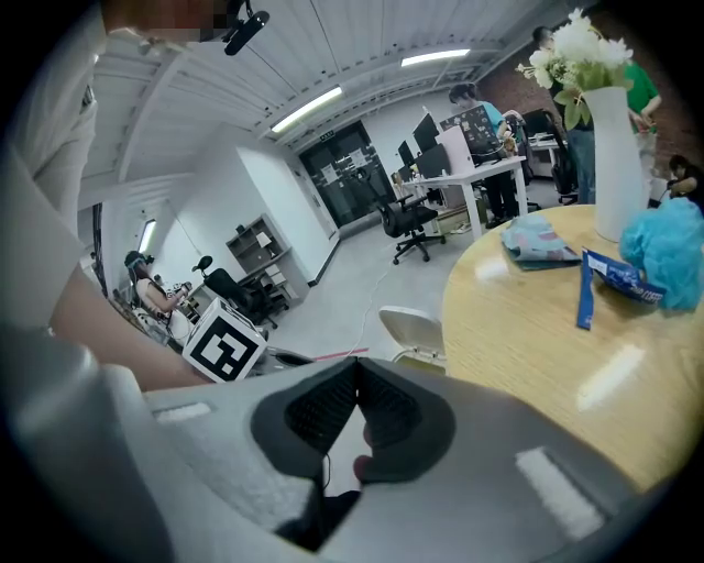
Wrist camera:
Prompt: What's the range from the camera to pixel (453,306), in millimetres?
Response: Depth: 212 mm.

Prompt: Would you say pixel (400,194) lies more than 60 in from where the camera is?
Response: yes

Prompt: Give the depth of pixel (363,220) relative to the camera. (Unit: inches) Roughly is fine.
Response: It's 170 in away.

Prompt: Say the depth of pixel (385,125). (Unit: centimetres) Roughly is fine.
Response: Roughly 320 cm from the viewpoint.

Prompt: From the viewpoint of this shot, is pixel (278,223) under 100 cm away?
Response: no

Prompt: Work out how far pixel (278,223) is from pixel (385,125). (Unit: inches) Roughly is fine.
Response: Roughly 142 in.

